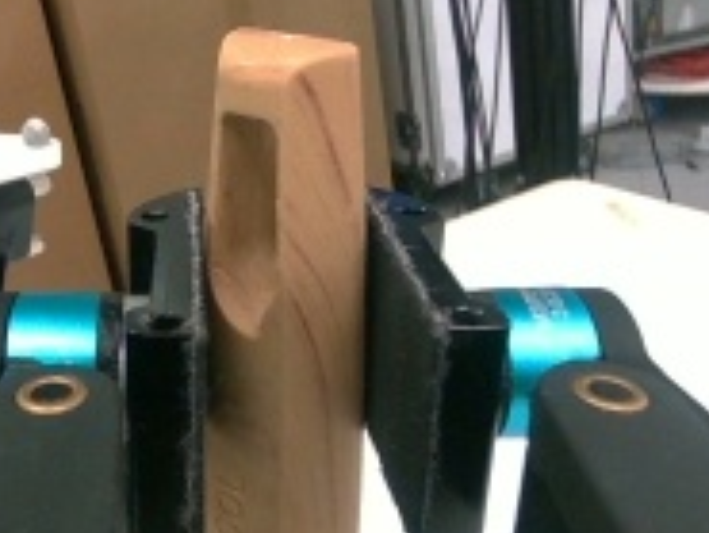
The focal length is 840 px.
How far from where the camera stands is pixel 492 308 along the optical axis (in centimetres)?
8.4

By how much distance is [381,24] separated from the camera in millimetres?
2232

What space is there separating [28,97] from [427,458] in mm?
1726

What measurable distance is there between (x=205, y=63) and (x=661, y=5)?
6.406 feet

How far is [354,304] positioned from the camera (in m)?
0.097

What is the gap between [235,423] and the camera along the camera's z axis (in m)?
0.097

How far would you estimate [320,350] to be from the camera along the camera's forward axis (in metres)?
0.095

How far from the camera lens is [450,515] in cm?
8.6

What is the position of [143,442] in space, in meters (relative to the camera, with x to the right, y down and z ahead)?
(-0.021, 0.017, 0.080)

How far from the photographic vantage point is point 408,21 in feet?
7.189

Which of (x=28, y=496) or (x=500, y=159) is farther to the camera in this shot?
(x=500, y=159)

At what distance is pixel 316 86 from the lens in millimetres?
87

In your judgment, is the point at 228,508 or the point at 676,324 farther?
the point at 676,324

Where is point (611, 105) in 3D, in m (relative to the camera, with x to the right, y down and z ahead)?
(0.748, -0.486, 2.663)

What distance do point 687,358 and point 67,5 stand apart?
144.6cm

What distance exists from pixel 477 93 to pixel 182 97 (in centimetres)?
65.4

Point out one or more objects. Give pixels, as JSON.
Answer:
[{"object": "handle", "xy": [281, 247]}]

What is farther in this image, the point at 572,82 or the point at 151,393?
the point at 572,82
